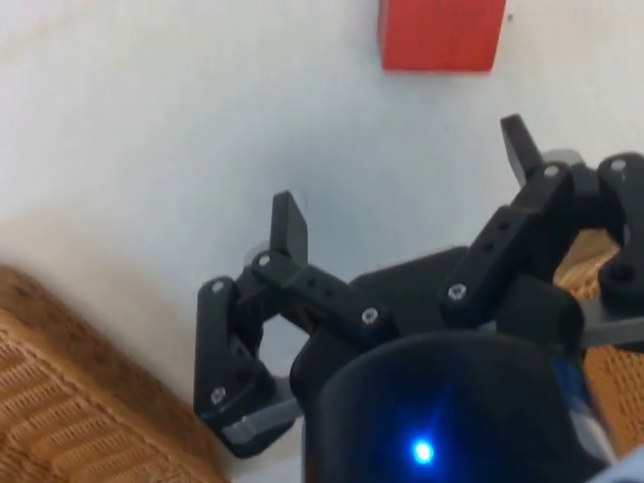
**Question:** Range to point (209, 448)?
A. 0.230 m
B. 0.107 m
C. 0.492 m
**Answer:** C

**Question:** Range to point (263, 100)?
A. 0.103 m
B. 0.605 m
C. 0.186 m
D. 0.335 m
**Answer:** D

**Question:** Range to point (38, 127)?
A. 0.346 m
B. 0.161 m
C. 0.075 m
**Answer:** A

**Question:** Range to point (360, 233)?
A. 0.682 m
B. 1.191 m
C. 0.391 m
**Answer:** C

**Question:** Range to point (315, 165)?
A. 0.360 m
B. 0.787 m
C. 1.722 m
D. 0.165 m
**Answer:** A

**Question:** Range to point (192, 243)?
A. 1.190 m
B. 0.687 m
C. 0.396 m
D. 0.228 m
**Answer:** C

